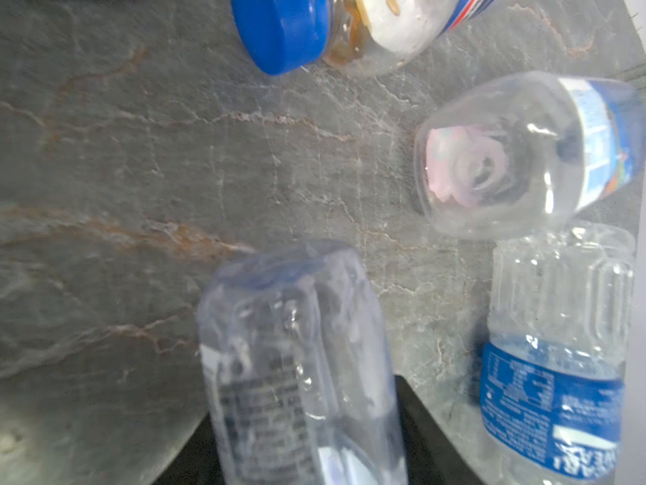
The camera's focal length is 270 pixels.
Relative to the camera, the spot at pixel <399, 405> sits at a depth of 79 mm.
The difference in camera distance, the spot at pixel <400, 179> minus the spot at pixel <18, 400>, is 77 mm.
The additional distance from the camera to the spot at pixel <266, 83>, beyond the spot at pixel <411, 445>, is 40 mm.
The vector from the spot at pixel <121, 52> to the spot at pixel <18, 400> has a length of 104 mm.
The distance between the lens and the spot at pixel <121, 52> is 86 mm.
